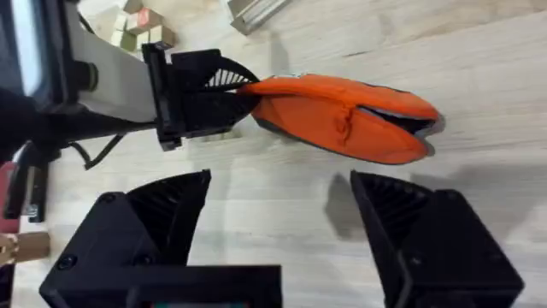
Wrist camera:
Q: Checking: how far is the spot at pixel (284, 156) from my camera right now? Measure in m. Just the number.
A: 0.43
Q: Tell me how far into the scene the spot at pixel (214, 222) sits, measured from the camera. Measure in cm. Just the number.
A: 47
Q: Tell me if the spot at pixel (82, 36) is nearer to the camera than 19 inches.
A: yes
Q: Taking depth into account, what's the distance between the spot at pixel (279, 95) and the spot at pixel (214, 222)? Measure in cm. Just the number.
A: 23
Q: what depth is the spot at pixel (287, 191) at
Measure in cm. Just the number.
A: 42
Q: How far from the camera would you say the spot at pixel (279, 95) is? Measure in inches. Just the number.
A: 14
